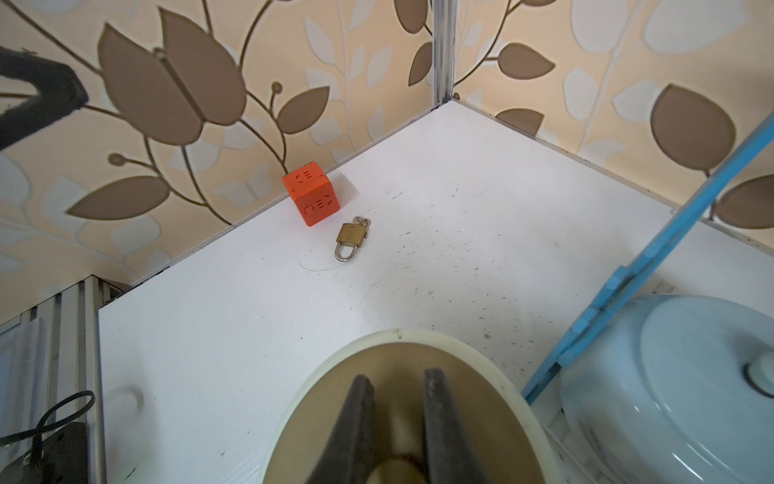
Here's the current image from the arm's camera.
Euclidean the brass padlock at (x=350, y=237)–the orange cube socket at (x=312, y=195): 3 inches
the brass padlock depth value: 16 inches
